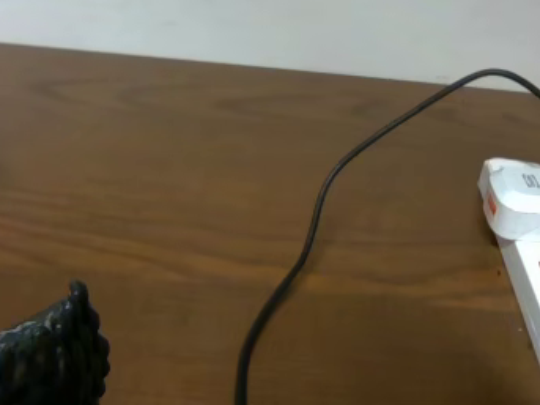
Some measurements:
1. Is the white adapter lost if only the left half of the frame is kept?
Yes
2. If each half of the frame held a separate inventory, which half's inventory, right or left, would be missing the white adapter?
Left
